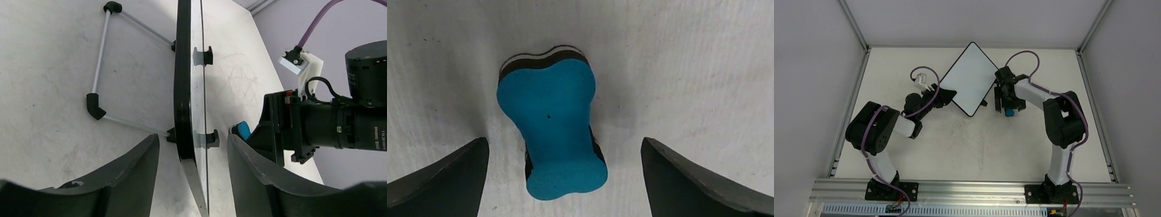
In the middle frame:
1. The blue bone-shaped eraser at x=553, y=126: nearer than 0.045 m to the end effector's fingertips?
Yes.
